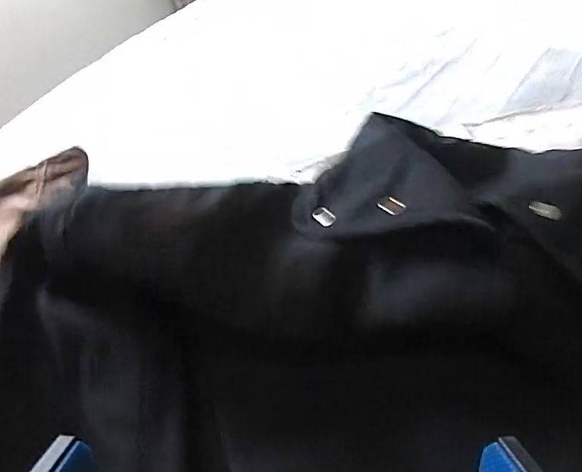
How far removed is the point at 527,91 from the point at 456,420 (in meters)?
0.451

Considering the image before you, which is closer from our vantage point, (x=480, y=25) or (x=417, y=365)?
(x=417, y=365)

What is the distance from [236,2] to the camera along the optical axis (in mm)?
1159

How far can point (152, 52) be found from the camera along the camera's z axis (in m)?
1.046

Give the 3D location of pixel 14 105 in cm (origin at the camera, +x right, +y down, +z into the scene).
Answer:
(-117.8, -61.6, 169.0)

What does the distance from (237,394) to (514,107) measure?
1.499ft

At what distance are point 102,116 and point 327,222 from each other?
2.258ft

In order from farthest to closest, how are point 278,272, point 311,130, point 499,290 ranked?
point 311,130 > point 278,272 > point 499,290

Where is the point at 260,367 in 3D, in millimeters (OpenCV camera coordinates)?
(-19, 82, 281)

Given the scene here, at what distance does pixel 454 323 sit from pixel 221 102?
55.1 cm

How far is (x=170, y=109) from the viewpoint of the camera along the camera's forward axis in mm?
728

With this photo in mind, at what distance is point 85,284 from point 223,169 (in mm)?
276

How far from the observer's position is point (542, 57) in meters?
0.582

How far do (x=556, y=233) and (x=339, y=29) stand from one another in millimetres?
701

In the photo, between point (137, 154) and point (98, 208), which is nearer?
point (98, 208)

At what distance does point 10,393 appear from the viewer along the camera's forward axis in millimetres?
234

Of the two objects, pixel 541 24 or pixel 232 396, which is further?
pixel 541 24

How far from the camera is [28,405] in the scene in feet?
0.777

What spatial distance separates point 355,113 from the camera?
22.04 inches

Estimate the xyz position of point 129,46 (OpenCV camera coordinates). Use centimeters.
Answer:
(-45.0, -55.6, 118.6)

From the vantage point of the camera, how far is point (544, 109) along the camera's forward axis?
483 mm

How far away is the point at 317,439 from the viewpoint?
0.249 metres

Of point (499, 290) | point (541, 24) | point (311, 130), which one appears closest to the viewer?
point (499, 290)
